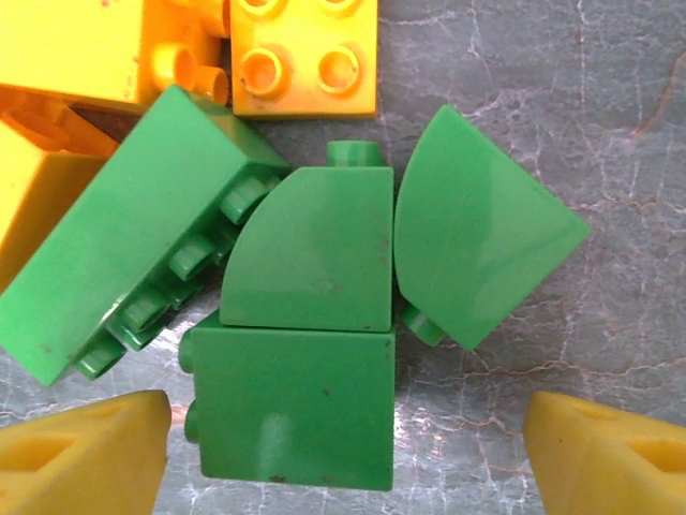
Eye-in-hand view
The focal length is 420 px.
Operator: In the picture from the camera on the wrist, what's the up/down difference between the green brick @ <161, 214> and the gripper's direction line?
Options: down: 46 mm | up: 46 mm
Robot: up: 46 mm
Operator: Horizontal alignment with the green brick @ <161, 214> requires moving which way, left or right?
Options: right | left
Robot: left
